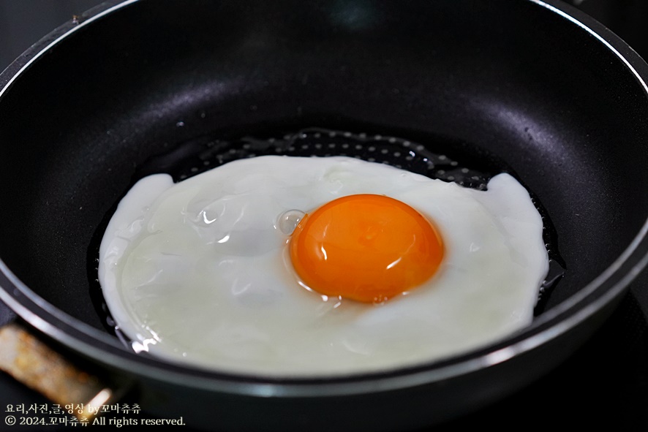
Kindly provide the distance between the sunny side up egg at (x=322, y=269) and the orange egg yolk at (x=366, y=248). Report lengths in mm. Reply in plain English.

Measured in 3D, the distance from the sunny side up egg at (x=322, y=269) to the orange egg yolk at (x=366, y=248) is 13 mm.

Kindly provide the distance between the spot at pixel (x=115, y=245) and the spot at pixel (x=61, y=196). Report lengths in mm. Reply in plain English.

Measured in 3D, the distance from the spot at pixel (x=115, y=245) to the spot at pixel (x=61, y=196) is 35 mm.

Kindly provide the distance between the spot at pixel (x=70, y=50) and the spot at pixel (x=153, y=371). Report lengths in mm. Reply in plain English.

Measured in 3D, the distance from the spot at pixel (x=70, y=50) to the spot at pixel (x=153, y=371) is 143 mm.

Need depth of the sunny side up egg at (x=322, y=269) from the camera. Report lengths in mm. Reply in plain English.

The estimated depth of the sunny side up egg at (x=322, y=269) from the camera is 280 mm.

